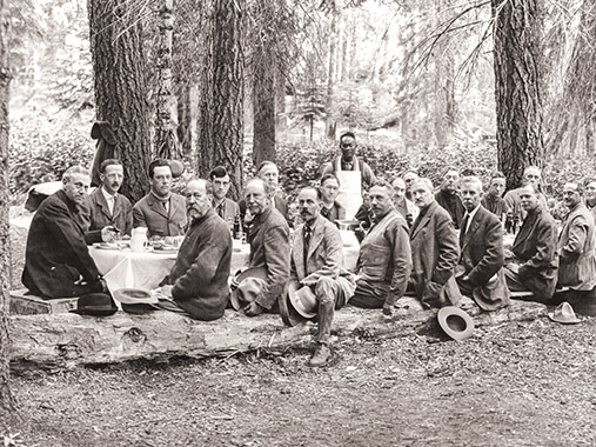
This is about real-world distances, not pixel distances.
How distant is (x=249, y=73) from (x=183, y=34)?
80.1 inches

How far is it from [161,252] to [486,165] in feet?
42.6

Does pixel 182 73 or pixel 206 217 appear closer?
pixel 206 217

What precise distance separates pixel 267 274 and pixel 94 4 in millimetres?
5352

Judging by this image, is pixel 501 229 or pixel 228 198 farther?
pixel 228 198

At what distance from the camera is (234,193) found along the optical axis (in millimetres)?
10664

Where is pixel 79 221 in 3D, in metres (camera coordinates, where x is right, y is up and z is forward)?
(-1.95, 0.02, 7.51)

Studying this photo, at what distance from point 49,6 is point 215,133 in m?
13.7

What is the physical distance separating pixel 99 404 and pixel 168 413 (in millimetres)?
491

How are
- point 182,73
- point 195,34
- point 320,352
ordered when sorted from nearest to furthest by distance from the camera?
1. point 320,352
2. point 195,34
3. point 182,73

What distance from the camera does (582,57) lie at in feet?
52.7

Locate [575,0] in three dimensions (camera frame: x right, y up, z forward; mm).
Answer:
(5126, 4117, 15275)

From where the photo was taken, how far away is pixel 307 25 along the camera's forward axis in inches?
567

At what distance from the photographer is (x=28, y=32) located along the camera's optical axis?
19.1m

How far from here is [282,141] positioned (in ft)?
79.0

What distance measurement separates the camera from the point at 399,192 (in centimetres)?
987

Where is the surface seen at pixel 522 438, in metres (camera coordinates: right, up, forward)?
(1.48, -1.41, 5.46)

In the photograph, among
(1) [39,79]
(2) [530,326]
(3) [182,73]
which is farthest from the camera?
(1) [39,79]

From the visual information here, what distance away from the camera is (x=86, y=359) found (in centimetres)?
639

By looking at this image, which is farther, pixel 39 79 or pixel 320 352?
pixel 39 79

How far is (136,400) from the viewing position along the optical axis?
617 cm

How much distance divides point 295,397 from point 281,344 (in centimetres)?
80

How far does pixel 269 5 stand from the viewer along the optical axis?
12.2 metres
